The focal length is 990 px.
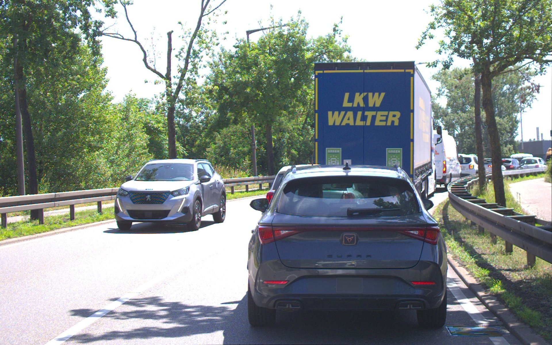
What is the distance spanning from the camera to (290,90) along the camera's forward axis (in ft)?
153

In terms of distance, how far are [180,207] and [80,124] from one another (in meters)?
16.8

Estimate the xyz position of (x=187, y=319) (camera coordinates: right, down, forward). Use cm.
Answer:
(-83, 142, 938)

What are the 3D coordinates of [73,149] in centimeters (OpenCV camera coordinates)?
(-760, -73, 3730)

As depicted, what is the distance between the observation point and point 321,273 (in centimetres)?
773

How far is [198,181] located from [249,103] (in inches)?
995

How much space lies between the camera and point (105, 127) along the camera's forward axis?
36675 millimetres

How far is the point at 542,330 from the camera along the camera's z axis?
8.17 m

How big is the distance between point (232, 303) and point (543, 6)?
1183 centimetres

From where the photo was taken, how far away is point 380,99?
25.1 metres

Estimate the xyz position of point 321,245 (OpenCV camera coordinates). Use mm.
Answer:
(374, 606, 7811)

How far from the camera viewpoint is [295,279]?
7.69m

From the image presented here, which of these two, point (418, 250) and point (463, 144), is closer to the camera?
point (418, 250)

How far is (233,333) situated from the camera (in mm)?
8665

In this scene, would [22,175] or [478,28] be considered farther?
[22,175]

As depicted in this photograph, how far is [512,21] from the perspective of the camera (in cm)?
2080

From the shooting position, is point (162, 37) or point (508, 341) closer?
point (508, 341)

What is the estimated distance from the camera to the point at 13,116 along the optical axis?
35980mm

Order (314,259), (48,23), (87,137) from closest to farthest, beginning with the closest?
(314,259), (48,23), (87,137)

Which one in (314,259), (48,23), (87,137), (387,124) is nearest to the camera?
(314,259)

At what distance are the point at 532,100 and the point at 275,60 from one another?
48.8ft

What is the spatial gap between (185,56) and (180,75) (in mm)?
1426

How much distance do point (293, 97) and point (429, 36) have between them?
26126mm
